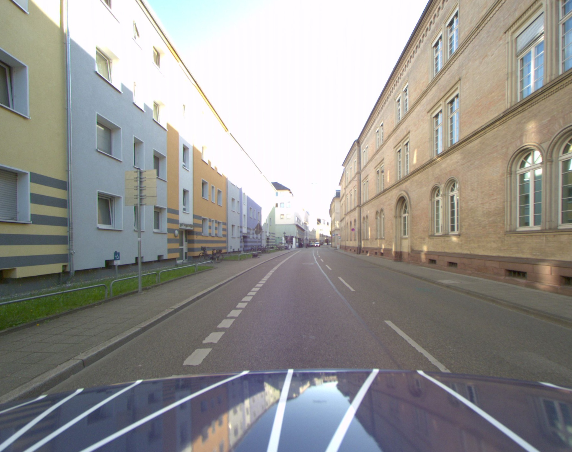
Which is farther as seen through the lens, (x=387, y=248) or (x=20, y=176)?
(x=387, y=248)

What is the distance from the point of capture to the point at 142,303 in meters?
6.48

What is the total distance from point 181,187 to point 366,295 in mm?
12637

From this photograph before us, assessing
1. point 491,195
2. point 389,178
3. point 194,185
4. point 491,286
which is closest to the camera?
point 491,286

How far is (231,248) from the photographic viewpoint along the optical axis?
82.9ft

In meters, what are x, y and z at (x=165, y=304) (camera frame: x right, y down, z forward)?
(-3.14, 2.06, 6.53)

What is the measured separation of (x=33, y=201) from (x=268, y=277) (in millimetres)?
8107

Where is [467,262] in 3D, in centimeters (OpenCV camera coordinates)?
(779, 157, 1052)

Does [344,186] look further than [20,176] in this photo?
Yes

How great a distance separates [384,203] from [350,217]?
564 inches

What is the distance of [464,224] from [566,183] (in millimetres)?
3971

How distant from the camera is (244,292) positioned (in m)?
8.37

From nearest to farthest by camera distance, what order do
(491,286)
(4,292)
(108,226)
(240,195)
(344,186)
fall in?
(4,292) → (491,286) → (108,226) → (240,195) → (344,186)

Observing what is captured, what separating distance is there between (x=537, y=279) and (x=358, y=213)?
79.0ft

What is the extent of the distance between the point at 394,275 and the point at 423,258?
323cm

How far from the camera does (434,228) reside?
13.8 meters

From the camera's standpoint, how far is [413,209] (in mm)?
16122

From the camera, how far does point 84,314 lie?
5.42 metres

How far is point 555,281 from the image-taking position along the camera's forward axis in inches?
263

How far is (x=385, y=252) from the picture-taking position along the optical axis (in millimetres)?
21260

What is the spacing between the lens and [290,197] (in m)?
66.8

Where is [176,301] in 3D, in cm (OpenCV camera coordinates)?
(-300, 208, 689)

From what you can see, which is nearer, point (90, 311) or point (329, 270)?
point (90, 311)
